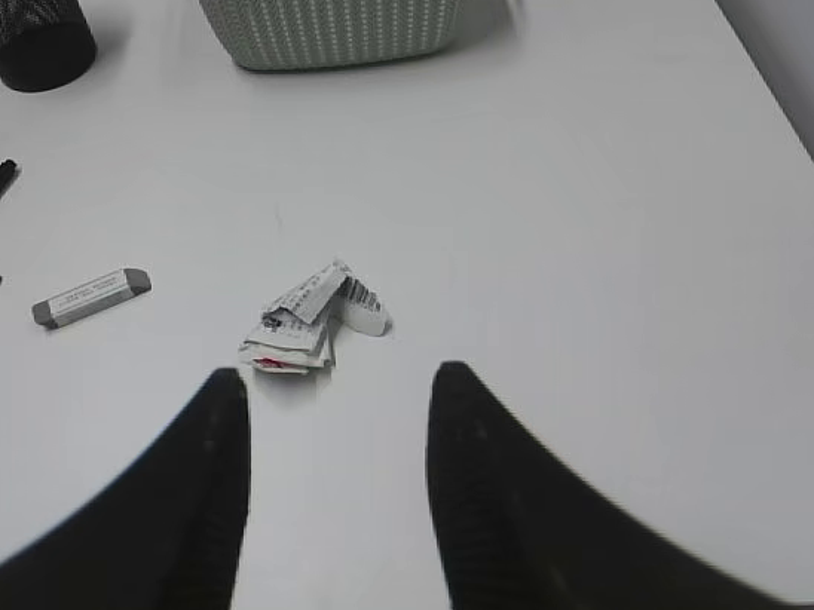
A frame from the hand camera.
the waste paper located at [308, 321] left or right of hand:
left
lateral gap from the gripper to the eraser:
12.7 cm to the left
forward TCP travel left to the eraser:
25.3 cm
claw tip to the basket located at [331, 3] distance:
38.5 cm
